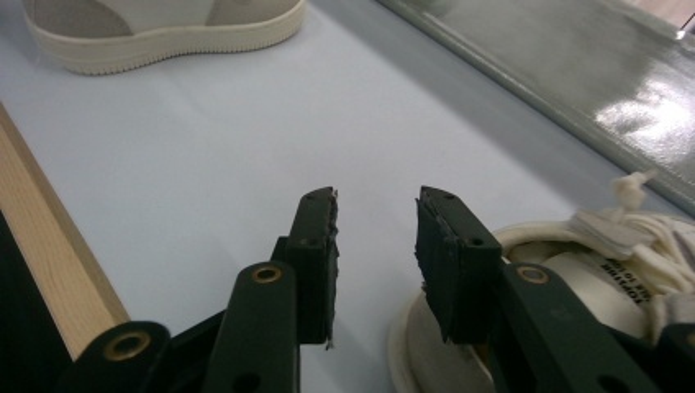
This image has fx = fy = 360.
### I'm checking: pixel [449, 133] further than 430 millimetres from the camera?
No.

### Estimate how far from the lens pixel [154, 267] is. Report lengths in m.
Close to 0.148 metres.

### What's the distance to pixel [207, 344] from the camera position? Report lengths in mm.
I'd estimate 65 millimetres.

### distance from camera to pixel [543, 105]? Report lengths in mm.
Pixel [543, 105] sits about 249 millimetres away.

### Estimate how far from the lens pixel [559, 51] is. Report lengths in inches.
Its depth is about 12.0 inches.

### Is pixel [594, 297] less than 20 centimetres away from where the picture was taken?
Yes.

